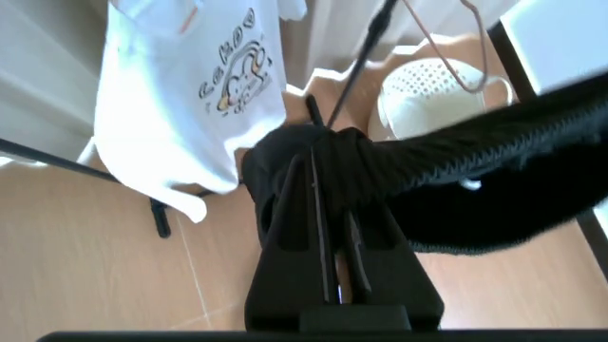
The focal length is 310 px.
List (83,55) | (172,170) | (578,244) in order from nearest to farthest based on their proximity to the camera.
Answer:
(172,170)
(83,55)
(578,244)

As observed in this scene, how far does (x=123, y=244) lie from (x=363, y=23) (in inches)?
49.52

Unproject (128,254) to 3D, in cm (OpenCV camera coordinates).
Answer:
(-70.3, 33.4, 124.5)

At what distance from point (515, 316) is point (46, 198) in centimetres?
199.4

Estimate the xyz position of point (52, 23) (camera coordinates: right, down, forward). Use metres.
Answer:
(-0.494, -0.294, 0.606)

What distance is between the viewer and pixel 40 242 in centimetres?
122.5

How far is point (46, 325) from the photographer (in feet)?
3.855

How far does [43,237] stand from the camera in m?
1.230

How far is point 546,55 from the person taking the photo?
4.345ft

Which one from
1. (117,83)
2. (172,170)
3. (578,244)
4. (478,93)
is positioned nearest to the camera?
(117,83)

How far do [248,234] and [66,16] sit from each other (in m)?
0.921

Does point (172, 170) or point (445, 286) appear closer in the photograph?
point (172, 170)

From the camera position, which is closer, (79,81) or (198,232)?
(79,81)

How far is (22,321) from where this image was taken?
1.170m

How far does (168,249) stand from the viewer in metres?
1.260

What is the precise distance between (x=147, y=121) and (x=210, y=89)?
206mm

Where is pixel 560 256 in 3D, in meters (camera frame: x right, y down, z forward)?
(1.144, 0.379, 1.365)

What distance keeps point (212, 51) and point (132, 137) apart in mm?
202

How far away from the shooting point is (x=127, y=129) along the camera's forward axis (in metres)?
0.322

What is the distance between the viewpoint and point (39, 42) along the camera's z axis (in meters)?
0.639

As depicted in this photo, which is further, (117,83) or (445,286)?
(445,286)

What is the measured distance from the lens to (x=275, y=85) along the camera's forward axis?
0.817m

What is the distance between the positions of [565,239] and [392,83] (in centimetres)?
107.2
